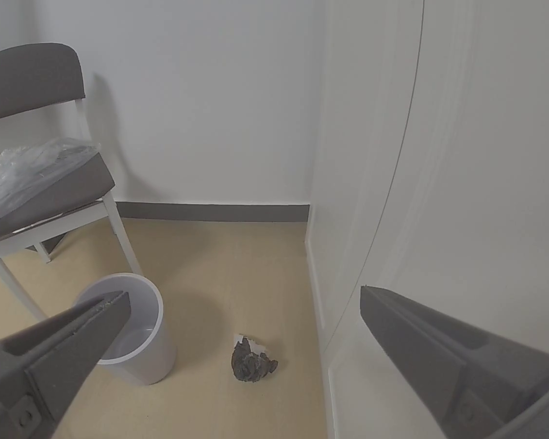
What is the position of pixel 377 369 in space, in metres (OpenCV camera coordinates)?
(0.137, 0.200, 0.307)

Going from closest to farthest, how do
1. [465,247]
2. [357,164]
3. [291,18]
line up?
1. [465,247]
2. [357,164]
3. [291,18]

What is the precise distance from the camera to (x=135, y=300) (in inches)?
23.46

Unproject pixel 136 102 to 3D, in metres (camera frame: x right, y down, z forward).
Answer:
(-0.483, -0.399, 0.731)

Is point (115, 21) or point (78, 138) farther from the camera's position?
point (78, 138)

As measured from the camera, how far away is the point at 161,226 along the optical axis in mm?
1038

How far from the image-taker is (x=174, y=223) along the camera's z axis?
3.469 ft

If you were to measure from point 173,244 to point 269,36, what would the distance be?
2.750ft

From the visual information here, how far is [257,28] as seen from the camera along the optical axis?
61.5 centimetres

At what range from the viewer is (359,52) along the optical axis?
313 mm

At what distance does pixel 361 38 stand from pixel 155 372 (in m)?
0.787

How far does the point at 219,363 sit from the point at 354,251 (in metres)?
0.495

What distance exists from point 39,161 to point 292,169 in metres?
0.820

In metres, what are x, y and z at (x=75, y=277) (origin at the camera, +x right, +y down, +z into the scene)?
(-0.733, 0.252, 0.778)

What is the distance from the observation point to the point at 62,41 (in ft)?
1.788

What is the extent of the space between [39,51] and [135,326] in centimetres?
88.3

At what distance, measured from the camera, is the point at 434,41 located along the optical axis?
161 millimetres

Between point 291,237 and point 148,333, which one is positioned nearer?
point 148,333

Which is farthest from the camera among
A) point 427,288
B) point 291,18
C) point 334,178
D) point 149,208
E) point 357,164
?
point 149,208

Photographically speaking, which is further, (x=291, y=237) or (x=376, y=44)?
(x=291, y=237)

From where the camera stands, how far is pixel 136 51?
61.8cm

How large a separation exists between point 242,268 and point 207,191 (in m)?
0.339

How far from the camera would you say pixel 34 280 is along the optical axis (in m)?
0.723
